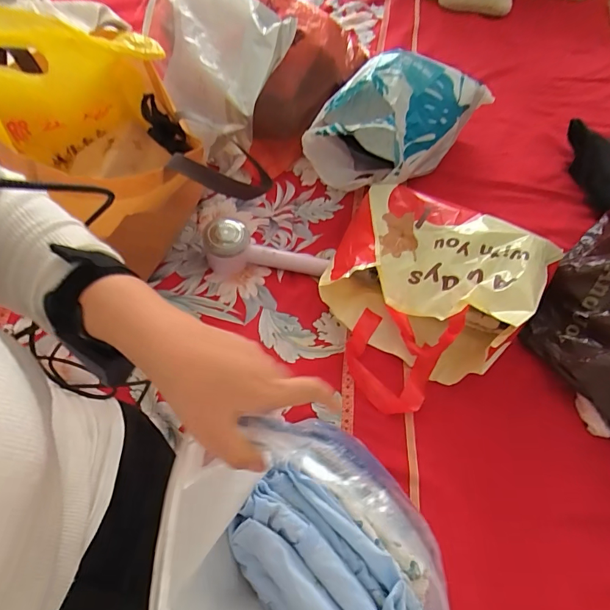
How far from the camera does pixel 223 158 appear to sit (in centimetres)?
79.3

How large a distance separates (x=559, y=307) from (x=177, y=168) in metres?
0.606

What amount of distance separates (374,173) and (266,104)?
0.281 metres

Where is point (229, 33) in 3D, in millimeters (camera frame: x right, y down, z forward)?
(-137, -491, 729)

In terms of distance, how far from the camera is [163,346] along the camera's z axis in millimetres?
279

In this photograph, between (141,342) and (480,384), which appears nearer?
(141,342)

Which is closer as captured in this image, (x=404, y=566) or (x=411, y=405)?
(x=404, y=566)

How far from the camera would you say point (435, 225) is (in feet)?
2.124

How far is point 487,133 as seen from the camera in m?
0.855

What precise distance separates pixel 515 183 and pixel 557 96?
1.063 ft

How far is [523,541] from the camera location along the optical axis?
0.511 metres

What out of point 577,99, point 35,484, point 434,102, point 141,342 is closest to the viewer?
point 35,484

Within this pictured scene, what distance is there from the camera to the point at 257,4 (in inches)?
29.31

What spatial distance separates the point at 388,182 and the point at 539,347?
0.375 meters

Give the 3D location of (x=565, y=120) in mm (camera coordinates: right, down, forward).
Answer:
(577, -408, 891)

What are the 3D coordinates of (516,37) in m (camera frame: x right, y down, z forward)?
(0.542, -0.686, 1.032)

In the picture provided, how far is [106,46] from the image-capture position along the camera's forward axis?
53.7cm

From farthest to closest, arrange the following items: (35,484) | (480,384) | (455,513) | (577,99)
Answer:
(577,99)
(480,384)
(455,513)
(35,484)

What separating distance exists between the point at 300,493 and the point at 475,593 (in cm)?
28.0

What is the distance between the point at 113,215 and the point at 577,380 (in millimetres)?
674

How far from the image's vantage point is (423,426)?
57.8 centimetres

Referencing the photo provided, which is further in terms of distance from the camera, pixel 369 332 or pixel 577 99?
pixel 577 99

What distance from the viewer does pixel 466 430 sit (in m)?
0.583
